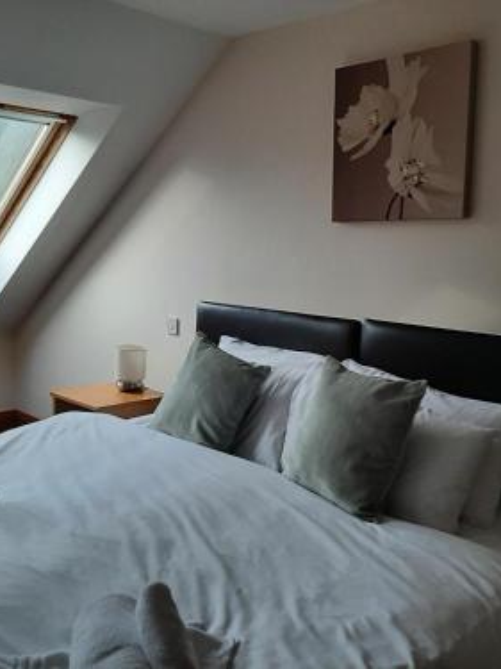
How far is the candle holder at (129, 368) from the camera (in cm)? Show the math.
Endpoints: (131, 344), (130, 392)
True span ~ 26.0 cm
Span in the image = sqrt((131 - 130)**2 + (392 - 344)**2) = 48 px
Focal length ~ 690 px
Distance = focal length * true span / span in the image = 690 * 26.0 / 48 = 373.8 cm
